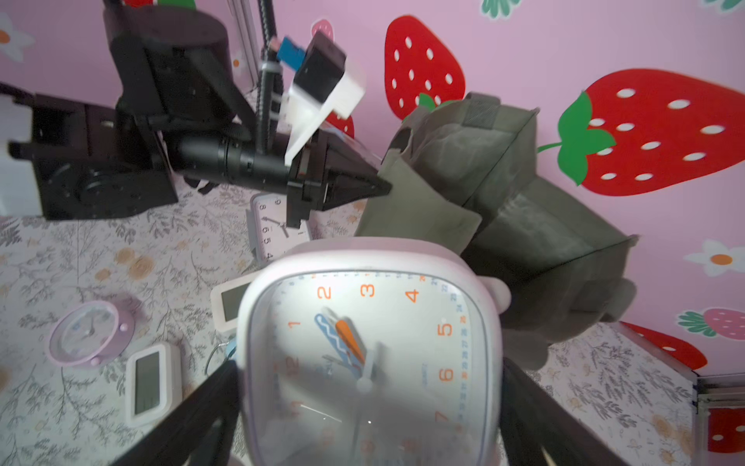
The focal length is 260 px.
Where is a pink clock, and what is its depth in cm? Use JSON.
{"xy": [91, 335], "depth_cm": 37.1}
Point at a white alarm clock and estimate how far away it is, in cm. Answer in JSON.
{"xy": [368, 335], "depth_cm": 9.1}
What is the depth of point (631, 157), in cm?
36.1
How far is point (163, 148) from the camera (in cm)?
20.0
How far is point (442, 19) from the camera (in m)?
0.404
